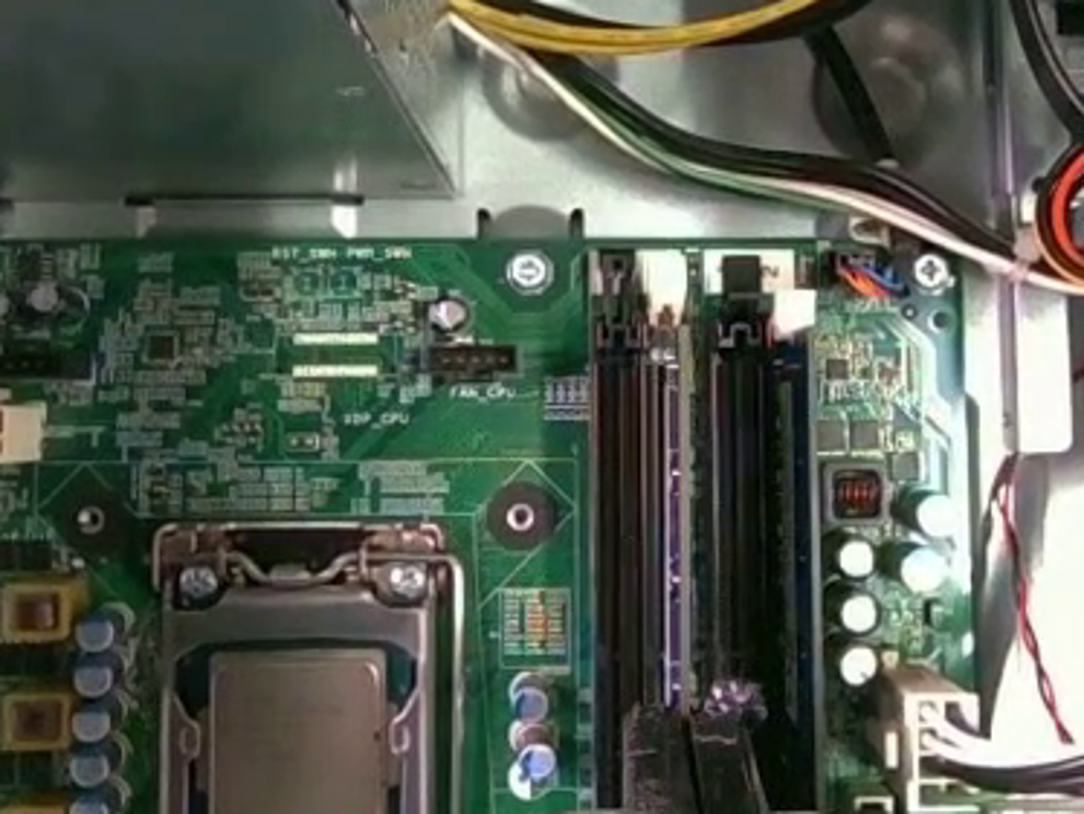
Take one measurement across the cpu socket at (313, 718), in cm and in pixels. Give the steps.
True size ≈ 4.9 cm
Opposite edges: (163, 721), (453, 716)
Apparent size = √((453 - 163)² + (721 - 716)²) = 290 px
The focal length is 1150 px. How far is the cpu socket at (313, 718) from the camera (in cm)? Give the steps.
Distance = focal length × true size / apparent size = 1150 × 4.9 / 290 = 19.4 cm
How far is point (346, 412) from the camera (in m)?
0.205
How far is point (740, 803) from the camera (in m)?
0.112
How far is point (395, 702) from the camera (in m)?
0.196
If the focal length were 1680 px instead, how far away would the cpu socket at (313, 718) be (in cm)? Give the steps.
Distance = focal length × true size / apparent size = 1680 × 4.9 / 290 = 28.4 cm
